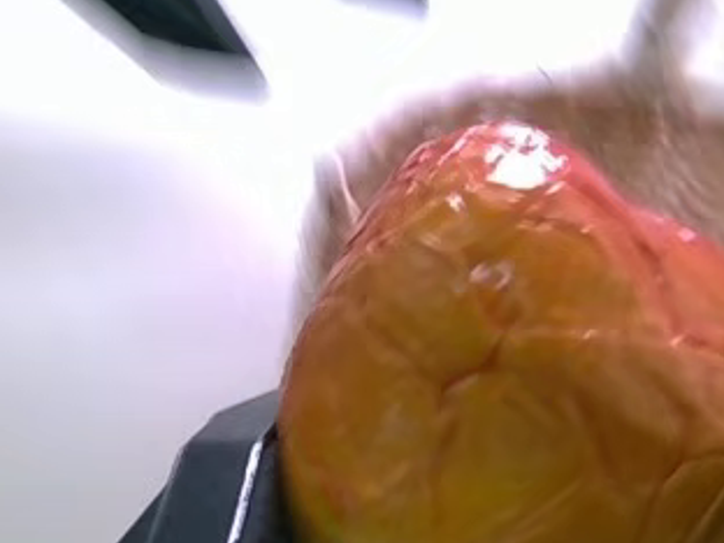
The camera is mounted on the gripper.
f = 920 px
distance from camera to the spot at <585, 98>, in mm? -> 335 mm, roughly.
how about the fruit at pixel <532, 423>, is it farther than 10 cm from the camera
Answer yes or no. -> no
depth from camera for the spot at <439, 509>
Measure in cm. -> About 7.1 cm from the camera.
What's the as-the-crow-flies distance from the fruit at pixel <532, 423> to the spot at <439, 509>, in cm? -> About 1.0 cm apart.
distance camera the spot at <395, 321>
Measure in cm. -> Around 7.6 cm.
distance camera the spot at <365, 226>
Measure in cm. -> It's about 8.8 cm away.
